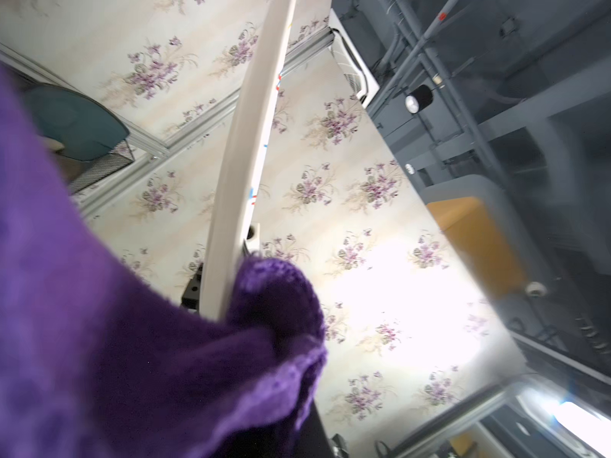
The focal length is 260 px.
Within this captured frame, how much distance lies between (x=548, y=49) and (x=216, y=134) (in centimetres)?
277.9

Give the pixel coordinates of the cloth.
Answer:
(80, 316)

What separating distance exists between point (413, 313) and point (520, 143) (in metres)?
2.19

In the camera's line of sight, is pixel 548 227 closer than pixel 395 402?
No

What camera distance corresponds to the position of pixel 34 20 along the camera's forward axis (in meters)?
0.29

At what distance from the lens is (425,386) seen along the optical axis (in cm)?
78.8

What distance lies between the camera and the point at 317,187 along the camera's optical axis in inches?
29.84

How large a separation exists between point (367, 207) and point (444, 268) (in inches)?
10.99

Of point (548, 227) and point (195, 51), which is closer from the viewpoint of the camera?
point (195, 51)

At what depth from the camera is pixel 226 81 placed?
2.091 feet

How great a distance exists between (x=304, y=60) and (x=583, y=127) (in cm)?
219.2

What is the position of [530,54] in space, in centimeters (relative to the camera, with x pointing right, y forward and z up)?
(183.6, 227.5, 135.4)

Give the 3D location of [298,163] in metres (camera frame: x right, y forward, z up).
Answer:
(-0.025, 0.751, 0.179)

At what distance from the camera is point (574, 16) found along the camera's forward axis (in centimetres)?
193.3

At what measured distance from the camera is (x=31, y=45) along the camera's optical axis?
0.31 metres

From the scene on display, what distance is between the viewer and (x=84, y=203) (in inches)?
26.45

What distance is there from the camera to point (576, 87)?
64.23 inches

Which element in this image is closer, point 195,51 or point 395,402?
point 195,51
